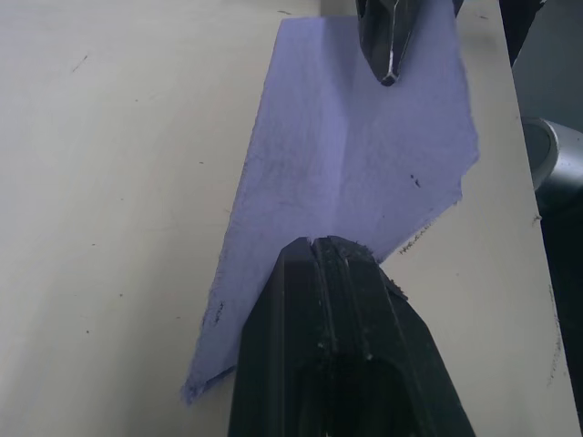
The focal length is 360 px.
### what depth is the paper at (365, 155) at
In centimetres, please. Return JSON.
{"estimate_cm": 10.9}

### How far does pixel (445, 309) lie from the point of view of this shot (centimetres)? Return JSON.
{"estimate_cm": 10.0}

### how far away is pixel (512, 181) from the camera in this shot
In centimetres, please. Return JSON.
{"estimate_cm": 11.3}

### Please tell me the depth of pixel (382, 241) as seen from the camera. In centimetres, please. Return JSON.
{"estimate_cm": 9.8}

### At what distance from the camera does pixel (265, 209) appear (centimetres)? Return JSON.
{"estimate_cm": 10.5}

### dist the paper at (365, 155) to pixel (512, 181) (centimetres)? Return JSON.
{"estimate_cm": 4.8}

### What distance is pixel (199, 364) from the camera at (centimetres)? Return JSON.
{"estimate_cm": 8.7}

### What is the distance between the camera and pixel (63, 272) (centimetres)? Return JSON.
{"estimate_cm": 10.4}

